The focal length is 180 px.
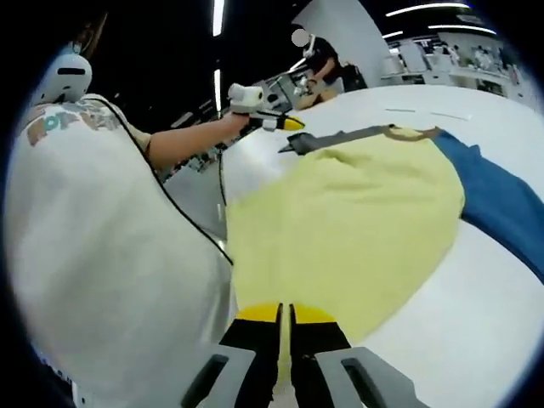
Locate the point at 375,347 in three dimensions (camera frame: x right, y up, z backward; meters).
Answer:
(0.066, -0.091, -0.090)

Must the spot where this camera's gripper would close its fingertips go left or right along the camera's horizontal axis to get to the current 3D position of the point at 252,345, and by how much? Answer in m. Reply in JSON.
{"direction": "left", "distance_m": 0.023}

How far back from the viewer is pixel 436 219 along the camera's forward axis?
0.131 m

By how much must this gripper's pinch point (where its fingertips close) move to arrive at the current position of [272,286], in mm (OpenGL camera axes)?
(-21, -18, -56)

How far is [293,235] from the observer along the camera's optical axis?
0.226 meters

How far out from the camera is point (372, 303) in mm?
117

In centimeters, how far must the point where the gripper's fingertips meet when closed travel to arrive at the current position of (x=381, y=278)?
7.2

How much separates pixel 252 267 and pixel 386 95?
0.908 m

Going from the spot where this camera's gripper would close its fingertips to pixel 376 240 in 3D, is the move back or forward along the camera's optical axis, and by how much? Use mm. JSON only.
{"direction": "forward", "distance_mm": 31}

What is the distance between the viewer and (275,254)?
0.216 m

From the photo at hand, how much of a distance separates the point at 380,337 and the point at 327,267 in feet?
0.280

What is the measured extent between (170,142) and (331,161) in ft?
1.197

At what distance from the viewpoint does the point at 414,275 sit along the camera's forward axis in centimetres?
11.2

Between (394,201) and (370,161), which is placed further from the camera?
(370,161)

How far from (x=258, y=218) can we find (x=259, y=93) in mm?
297

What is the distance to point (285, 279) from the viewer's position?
18.1 cm

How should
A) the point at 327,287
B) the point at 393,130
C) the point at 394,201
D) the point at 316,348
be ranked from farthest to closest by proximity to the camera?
the point at 393,130, the point at 394,201, the point at 327,287, the point at 316,348

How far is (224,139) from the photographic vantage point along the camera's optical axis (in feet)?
1.275

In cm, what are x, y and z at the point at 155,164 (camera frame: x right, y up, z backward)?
(-30.4, 12.8, -34.5)

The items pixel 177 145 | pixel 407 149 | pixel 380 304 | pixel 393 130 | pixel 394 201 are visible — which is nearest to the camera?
pixel 380 304

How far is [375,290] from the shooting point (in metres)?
0.124

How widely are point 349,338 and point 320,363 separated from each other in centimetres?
8.0

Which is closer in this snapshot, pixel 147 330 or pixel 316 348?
pixel 316 348

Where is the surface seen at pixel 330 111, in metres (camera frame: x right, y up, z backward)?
(0.234, 0.506, -0.735)

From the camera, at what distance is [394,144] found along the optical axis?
26.0 centimetres

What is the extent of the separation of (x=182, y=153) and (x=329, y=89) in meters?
1.366

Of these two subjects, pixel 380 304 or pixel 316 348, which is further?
pixel 380 304
